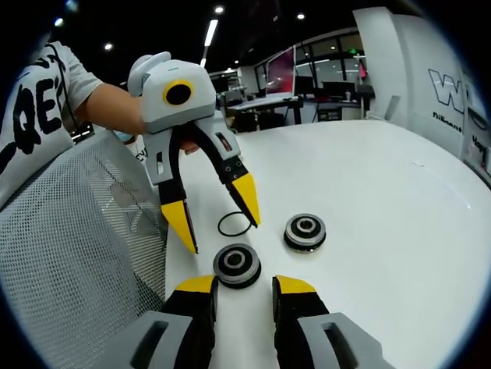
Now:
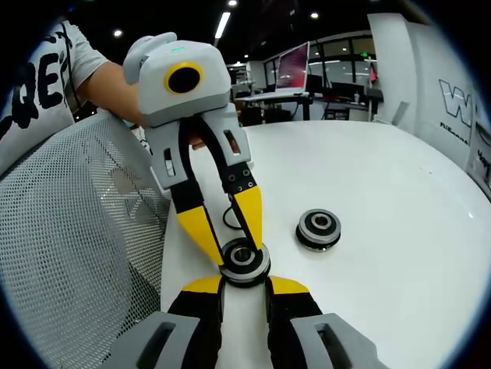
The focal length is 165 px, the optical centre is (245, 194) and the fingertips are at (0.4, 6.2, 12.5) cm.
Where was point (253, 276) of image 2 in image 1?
[245, 278]
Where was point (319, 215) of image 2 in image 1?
[304, 220]
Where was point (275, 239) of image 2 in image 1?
[265, 244]
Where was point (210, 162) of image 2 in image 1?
[203, 172]
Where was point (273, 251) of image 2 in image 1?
[262, 254]
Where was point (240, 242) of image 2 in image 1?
[232, 248]
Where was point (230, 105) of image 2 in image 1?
[217, 113]
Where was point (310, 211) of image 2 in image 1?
[296, 217]
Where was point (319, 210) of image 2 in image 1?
[305, 214]
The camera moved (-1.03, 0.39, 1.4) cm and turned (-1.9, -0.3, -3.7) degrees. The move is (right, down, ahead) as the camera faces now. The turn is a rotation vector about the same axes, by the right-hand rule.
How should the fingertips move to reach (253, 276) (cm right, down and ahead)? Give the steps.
Match in image 1: (245, 278)
Lens distortion: too large to triangulate
Depth by eye ≈ 10.9 cm
Right of the camera ≈ 0.6 cm
Down from the camera ≈ 5.9 cm
From the fingertips = (right, down, depth) - fingertips = (0.6, 5.9, 10.9) - (0.4, 6.2, 12.5) = (0.2, -0.3, -1.6) cm
Would the fingertips close on that exact spot? yes
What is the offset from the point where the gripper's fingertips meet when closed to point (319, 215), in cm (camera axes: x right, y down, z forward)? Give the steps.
Match in image 1: (304, 220)
Lens distortion: too large to triangulate
Depth by eye ≈ 14.2 cm
Right of the camera ≈ 6.9 cm
Down from the camera ≈ 1.9 cm
From the fingertips = (right, down, depth) - fingertips = (6.9, 1.9, 14.2) - (0.4, 6.2, 12.5) = (6.5, -4.3, 1.7) cm
Would the fingertips close on that exact spot? no
